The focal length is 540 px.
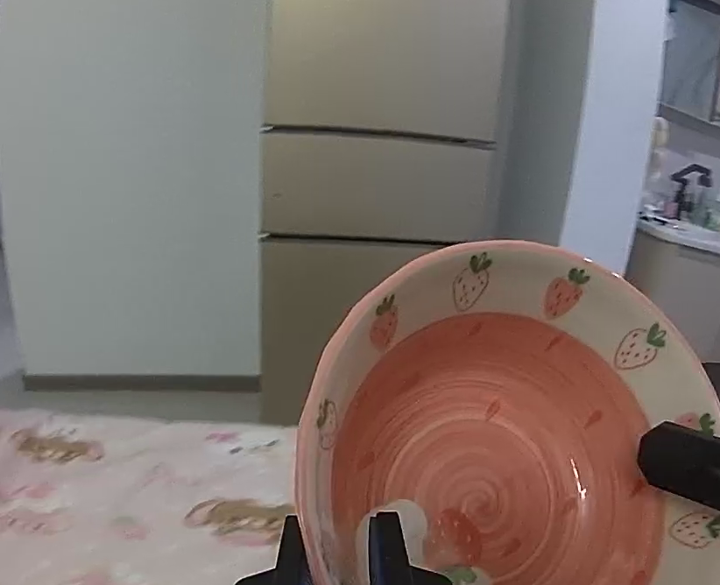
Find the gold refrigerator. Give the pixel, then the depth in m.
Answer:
(386, 60), 1.108 m

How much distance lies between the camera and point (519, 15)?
157.8cm

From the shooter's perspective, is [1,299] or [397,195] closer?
[397,195]

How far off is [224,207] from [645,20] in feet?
4.565

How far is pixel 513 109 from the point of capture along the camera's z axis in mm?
1686

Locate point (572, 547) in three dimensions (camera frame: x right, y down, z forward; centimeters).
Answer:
(6.9, 7.8, 14.7)

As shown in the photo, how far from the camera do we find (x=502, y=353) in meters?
0.163

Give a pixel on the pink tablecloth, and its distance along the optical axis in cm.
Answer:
[97, 499], 36.9 cm

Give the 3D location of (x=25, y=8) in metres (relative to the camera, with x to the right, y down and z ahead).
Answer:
(-1.052, -0.992, 1.334)

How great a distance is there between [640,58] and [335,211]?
937mm

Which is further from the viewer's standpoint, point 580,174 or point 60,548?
point 580,174

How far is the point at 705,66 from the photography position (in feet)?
5.395

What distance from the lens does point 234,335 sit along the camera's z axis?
6.109ft

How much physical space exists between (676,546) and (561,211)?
1378 millimetres

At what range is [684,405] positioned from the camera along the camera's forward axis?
0.140m

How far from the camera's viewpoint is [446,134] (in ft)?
3.881

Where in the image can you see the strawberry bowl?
(517, 463)

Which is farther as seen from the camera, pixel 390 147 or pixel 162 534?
pixel 390 147

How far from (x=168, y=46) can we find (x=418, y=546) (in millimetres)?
1695

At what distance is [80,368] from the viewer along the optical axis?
181.6 cm
